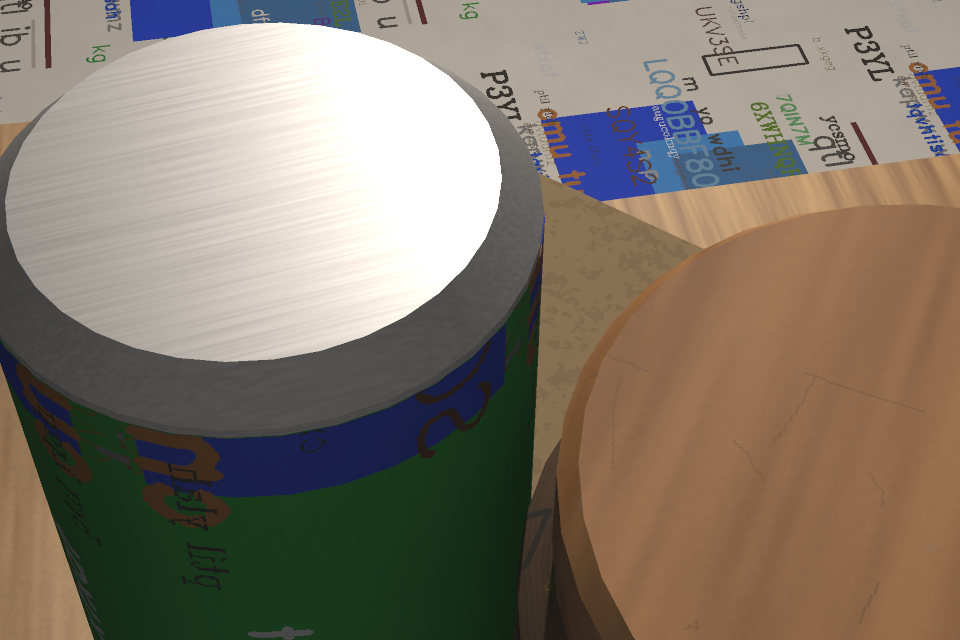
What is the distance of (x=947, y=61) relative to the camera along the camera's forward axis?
165.0cm

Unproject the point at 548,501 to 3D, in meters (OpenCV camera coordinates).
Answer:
(0.007, 0.019, 0.170)

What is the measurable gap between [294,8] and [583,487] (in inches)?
63.30

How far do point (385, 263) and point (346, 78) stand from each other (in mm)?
25

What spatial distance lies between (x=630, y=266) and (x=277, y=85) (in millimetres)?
135

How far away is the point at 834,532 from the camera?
14.6 centimetres

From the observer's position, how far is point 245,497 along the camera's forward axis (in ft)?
0.452

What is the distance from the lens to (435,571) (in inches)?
6.15

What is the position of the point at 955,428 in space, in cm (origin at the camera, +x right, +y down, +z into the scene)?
(4.6, 1.1, 15.4)

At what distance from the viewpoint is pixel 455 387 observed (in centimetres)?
13.8

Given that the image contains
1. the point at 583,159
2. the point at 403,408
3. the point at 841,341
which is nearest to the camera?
the point at 403,408

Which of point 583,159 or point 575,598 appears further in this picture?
point 583,159

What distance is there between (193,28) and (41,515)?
1458 millimetres

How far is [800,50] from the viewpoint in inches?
65.39

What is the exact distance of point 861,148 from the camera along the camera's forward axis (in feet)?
5.116

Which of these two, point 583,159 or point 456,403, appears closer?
point 456,403

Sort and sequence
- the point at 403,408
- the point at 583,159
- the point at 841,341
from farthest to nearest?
the point at 583,159, the point at 841,341, the point at 403,408

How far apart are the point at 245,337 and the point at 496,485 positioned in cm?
3.6

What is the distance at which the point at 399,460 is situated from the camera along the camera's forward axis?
0.459 feet

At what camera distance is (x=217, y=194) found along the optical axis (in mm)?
144

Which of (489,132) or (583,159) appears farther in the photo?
(583,159)

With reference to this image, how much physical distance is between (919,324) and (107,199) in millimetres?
82

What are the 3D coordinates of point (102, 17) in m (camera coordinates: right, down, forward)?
(-0.402, -0.322, 1.693)
